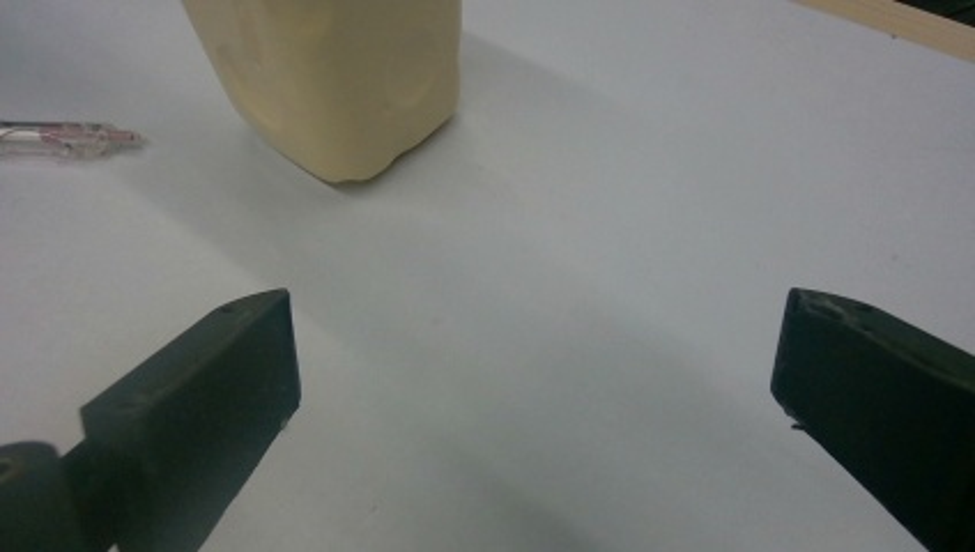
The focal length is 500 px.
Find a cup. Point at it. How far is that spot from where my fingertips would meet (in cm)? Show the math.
Where the fingertips would meet: at (526, 304), depth ~ 11.2 cm
Cup: at (334, 79), depth ~ 16.5 cm
Forward = object depth - fingertip depth = 16.5 - 11.2 = 5.3 cm
Right of the fingertips ~ -5.9 cm
Down from the fingertips ~ -7.2 cm
Distance = sqrt(forward**2 + right**2 + down**2) = sqrt(5.3**2 + (-5.9)**2 + (-7.2)**2) = 10.7 cm
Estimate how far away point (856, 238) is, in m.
0.213
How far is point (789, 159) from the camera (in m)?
0.237
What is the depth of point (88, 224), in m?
0.201
